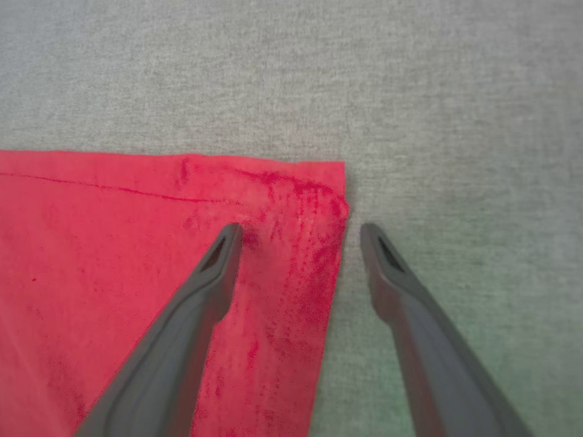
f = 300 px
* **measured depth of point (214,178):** 12.3 centimeters.
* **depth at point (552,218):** 9.2 centimeters.
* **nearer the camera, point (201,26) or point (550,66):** Point (550,66).
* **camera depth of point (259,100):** 12.4 centimeters.
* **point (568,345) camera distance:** 8.6 centimeters.
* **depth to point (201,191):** 12.4 centimeters.
